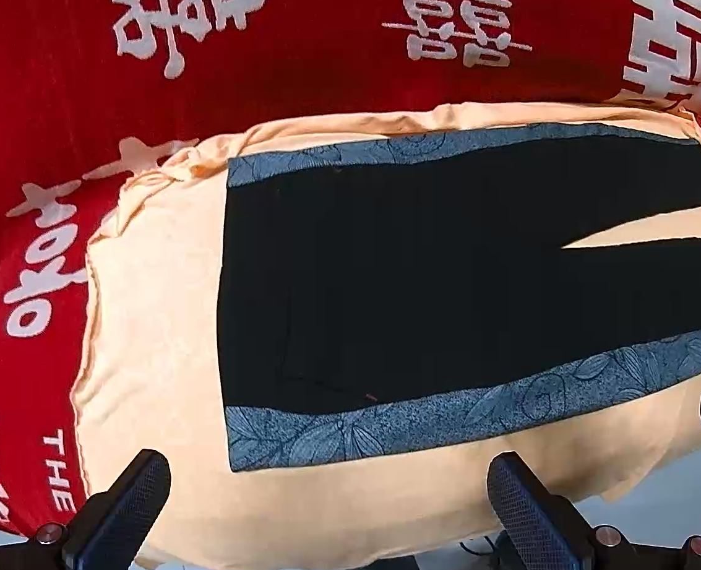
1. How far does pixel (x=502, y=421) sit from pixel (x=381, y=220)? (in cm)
23.4
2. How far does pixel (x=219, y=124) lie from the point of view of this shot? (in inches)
18.1
